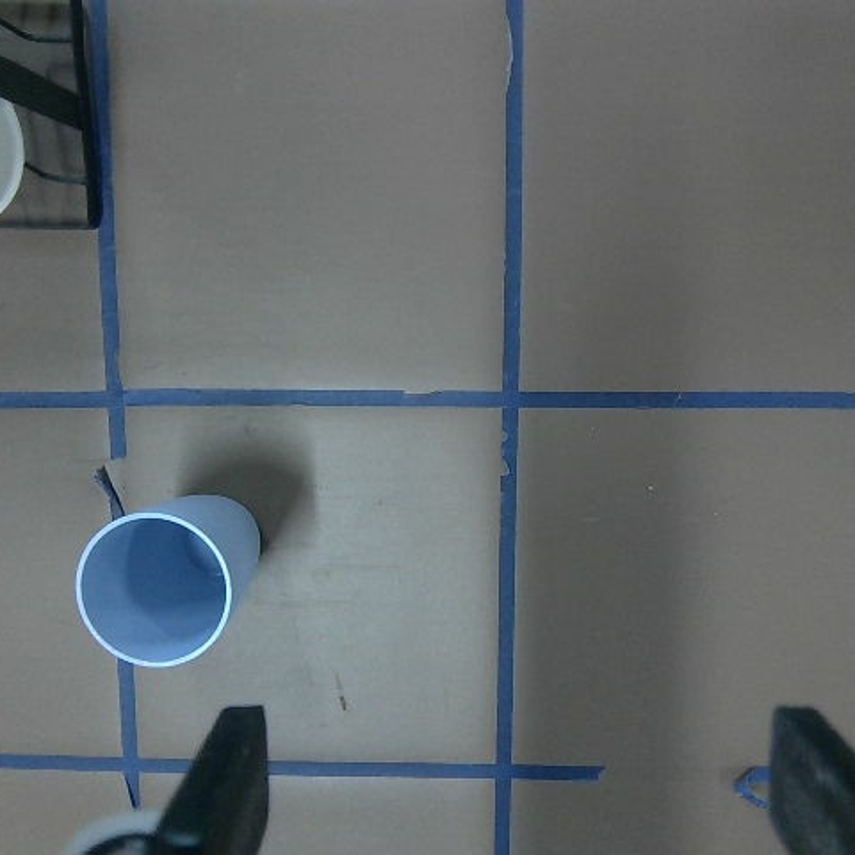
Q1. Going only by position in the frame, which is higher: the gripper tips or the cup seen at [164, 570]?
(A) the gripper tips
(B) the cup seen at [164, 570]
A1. B

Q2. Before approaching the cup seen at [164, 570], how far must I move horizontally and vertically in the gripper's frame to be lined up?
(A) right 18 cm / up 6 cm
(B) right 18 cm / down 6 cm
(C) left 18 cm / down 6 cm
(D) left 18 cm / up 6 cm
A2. C

